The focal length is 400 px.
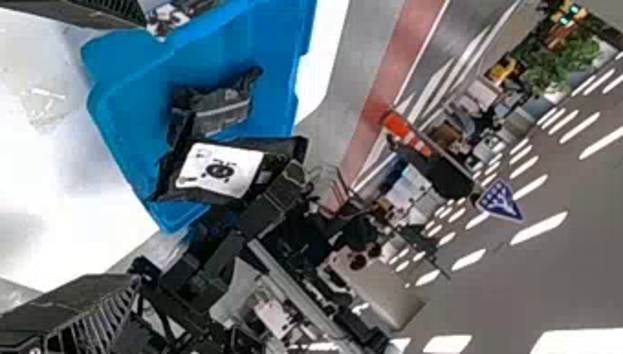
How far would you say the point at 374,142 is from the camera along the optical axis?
570.6 centimetres

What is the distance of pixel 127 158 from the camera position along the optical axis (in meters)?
0.355

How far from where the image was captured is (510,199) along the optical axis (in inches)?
178.42

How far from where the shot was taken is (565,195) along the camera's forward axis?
19.174 feet

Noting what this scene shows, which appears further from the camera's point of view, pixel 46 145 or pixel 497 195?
pixel 497 195

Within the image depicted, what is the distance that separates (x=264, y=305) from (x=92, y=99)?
6308 millimetres

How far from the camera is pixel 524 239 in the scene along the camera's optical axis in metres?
5.610

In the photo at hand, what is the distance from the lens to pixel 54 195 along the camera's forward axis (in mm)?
414

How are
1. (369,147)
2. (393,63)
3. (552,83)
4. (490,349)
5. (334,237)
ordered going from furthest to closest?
(552,83) > (369,147) > (334,237) > (490,349) > (393,63)

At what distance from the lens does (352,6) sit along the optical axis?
236.3cm

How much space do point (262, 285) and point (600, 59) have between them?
29.083 feet

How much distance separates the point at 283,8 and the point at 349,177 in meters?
5.738

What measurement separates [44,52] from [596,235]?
5.252 metres

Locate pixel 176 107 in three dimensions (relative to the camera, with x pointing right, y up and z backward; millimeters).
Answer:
(-152, 79, -436)

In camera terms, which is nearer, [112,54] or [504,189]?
[112,54]

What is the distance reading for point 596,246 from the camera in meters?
4.225

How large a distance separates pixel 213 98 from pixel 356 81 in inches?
119.38

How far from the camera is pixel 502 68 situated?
9140mm

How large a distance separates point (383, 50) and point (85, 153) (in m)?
3.205

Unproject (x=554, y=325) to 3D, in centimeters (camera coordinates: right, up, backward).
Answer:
(217.7, -133.9, -373.7)

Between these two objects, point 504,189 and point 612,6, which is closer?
point 612,6

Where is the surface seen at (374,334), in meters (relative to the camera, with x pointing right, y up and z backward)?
(0.354, -0.898, -2.304)

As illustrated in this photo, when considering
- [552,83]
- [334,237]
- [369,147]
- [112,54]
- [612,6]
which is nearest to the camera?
[112,54]
